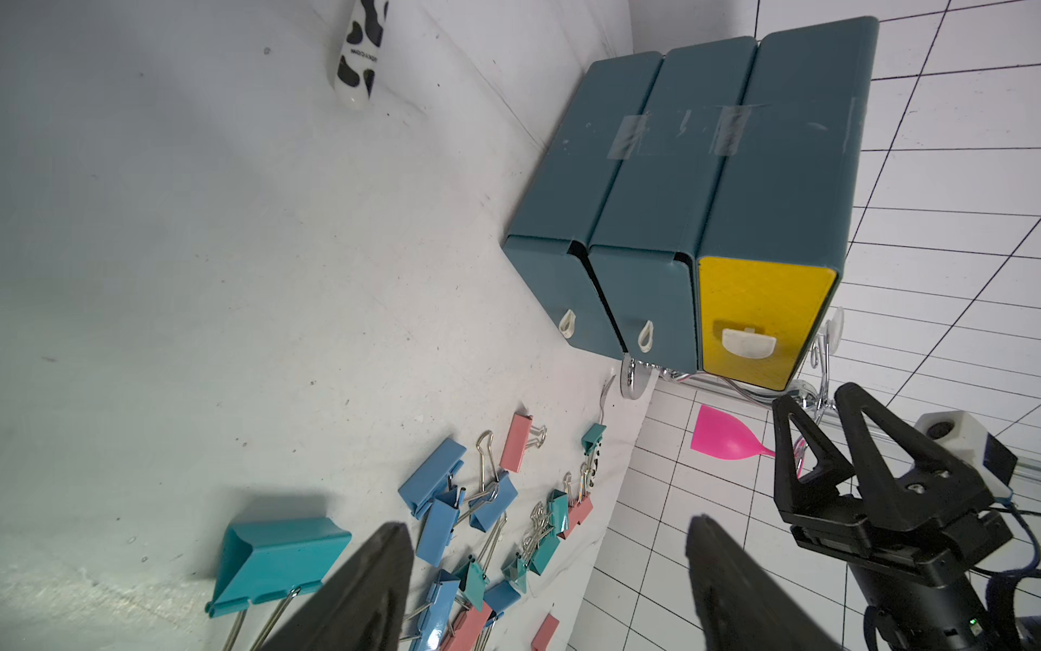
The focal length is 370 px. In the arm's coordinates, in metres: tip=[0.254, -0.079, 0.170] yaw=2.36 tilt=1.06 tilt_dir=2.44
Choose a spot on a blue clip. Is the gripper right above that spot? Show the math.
Blue clip: at (442, 464)
Where the gripper would land: (242, 377)
Offset right in the image ≈ 0.092 m
Offset up in the image ≈ -0.113 m
Image right, in the arm's axes = (cos(yaw), sin(yaw)) = (cos(2.36), sin(2.36)) = (-0.710, 0.704)
Image up, in the arm's axes = (-sin(yaw), cos(yaw)) = (-0.704, -0.710)
Move = offset right × image right + offset up × image up = 0.092 × (-0.710, 0.704) + (-0.113) × (-0.704, -0.710) = (0.014, 0.145) m
New position = tip + move = (0.254, -0.079) + (0.014, 0.145) = (0.268, 0.066) m
Length of the move = √(0.014² + 0.145²) = 0.146 m
Lined up (within 0.02 m)? 0.146 ≥ 0.02, so no
